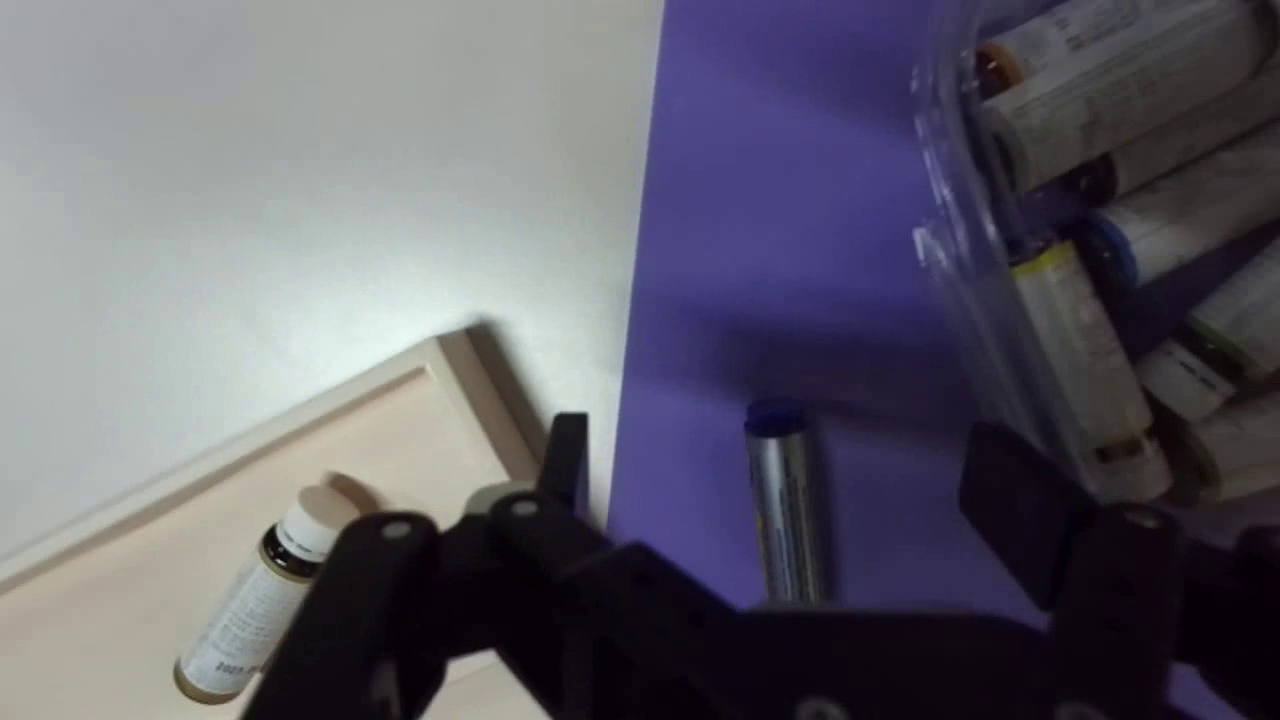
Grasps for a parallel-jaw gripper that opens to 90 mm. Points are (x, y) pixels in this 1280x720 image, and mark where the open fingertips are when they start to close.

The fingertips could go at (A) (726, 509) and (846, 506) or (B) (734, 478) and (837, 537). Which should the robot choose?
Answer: A

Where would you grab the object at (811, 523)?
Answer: [[719, 510], [852, 496]]

